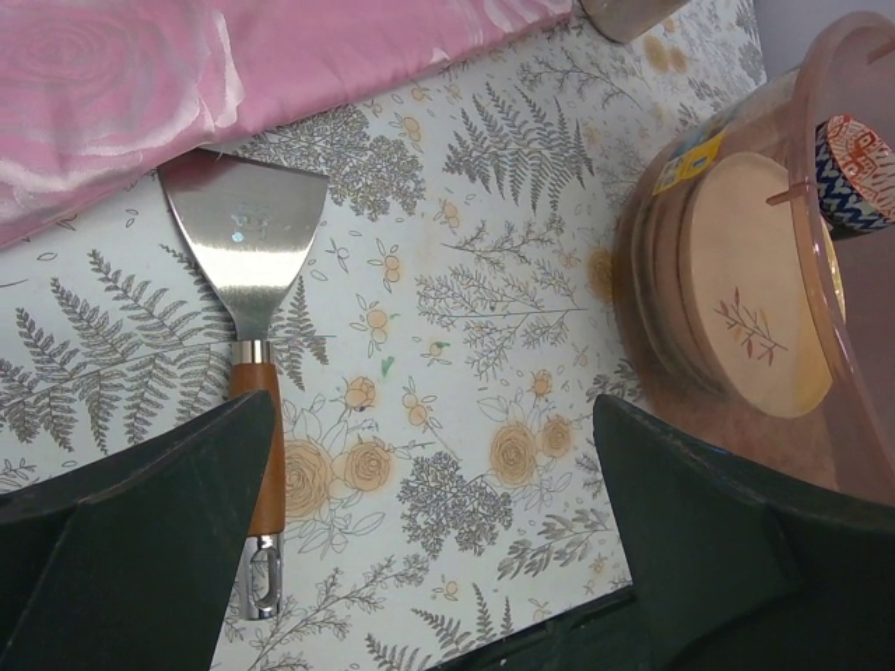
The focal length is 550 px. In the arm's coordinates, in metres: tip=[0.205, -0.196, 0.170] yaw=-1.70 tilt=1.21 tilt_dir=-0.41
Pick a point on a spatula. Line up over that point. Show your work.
Spatula: at (246, 215)
Spot straight below the gripper: (251, 434)
Error right in the image ≈ -0.014 m
Error up in the image ≈ 0.109 m
Image right, in the arm's axes = (cos(yaw), sin(yaw)) = (cos(-1.70), sin(-1.70)) = (-0.129, -0.992)
Image up, in the arm's axes = (-sin(yaw), cos(yaw)) = (0.992, -0.129)
Move = error right × image right + error up × image up = -0.014 × (-0.129, -0.992) + 0.109 × (0.992, -0.129) = (0.110, 0.000) m
New position = tip + move = (0.205, -0.196) + (0.110, 0.000) = (0.315, -0.196) m
Distance to move = √(0.110² + 0.000²) = 0.110 m
Lined up before moving (within 0.02 m)? 0.110 ≥ 0.02, so no
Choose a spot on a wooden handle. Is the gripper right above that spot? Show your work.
Wooden handle: at (246, 376)
Spot straight below the gripper: (251, 434)
Error right in the image ≈ -0.010 m
Error up in the image ≈ 0.025 m
Image right, in the arm's axes = (cos(yaw), sin(yaw)) = (cos(-1.70), sin(-1.70)) = (-0.129, -0.992)
Image up, in the arm's axes = (-sin(yaw), cos(yaw)) = (0.992, -0.129)
Move = error right × image right + error up × image up = -0.010 × (-0.129, -0.992) + 0.025 × (0.992, -0.129) = (0.026, 0.007) m
New position = tip + move = (0.205, -0.196) + (0.026, 0.007) = (0.231, -0.189) m
Distance to move = √(0.026² + 0.007²) = 0.027 m
Lined up (within 0.02 m)? 0.027 ≥ 0.02, so no
